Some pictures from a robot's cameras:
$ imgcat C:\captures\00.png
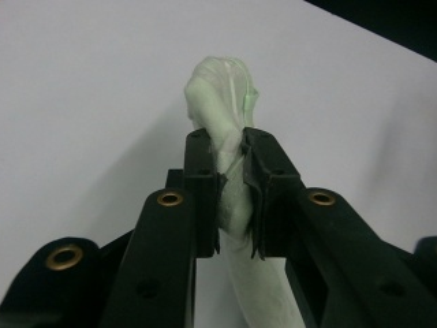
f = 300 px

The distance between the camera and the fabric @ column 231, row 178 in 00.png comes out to 96 mm.
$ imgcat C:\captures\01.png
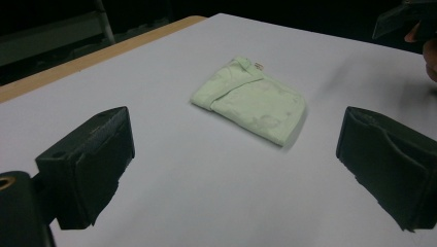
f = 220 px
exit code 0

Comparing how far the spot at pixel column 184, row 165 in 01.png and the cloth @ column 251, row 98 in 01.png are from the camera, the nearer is the spot at pixel column 184, row 165 in 01.png.
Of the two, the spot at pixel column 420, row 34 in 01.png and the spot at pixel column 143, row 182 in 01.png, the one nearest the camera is the spot at pixel column 143, row 182 in 01.png.
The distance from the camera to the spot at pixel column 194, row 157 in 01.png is 236 mm.
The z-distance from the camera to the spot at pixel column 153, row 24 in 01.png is 2465 mm.
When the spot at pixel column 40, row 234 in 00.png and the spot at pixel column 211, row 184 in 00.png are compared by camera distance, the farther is the spot at pixel column 40, row 234 in 00.png.
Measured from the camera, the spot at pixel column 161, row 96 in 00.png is 236 mm away.
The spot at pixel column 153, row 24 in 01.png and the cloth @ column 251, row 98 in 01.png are 2535 mm apart.
